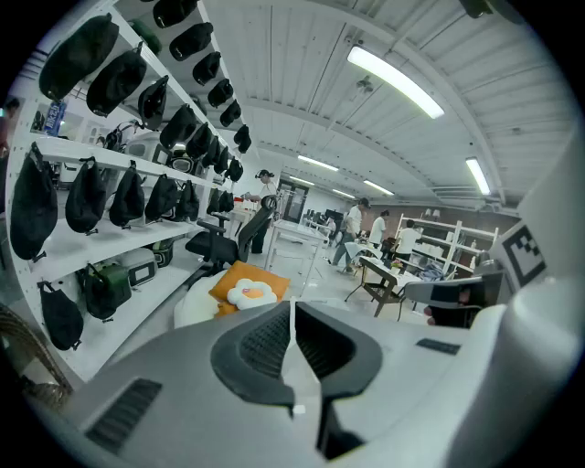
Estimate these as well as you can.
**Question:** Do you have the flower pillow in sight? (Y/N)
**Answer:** Y

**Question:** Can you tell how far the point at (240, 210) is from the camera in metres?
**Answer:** 2.27 m

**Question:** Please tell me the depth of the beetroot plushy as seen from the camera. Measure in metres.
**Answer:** not in frame

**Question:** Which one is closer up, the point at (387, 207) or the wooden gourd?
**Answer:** no wooden gourd in view

